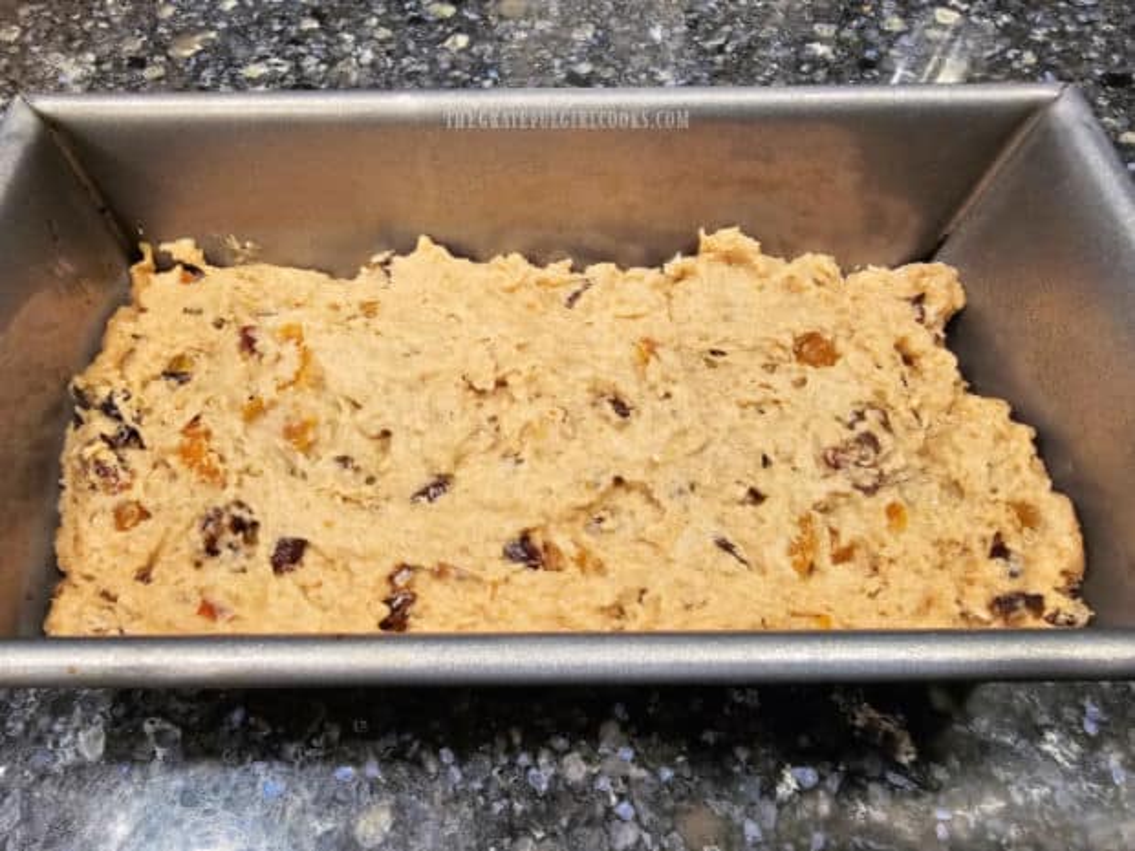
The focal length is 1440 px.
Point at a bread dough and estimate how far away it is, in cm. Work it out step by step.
Location: (551, 456)
Endpoints: (68, 449), (1042, 471)
Span in pixels = √((1042 − 68)² + (471 − 449)²) = 974 px
Physical span ≈ 20.5 cm
Depth = focal length × physical span ÷ span in pixels = 1440 × 20.5 ÷ 974 = 30.3 cm
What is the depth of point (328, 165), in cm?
32.4
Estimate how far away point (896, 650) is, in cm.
24.0
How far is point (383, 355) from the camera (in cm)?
31.7
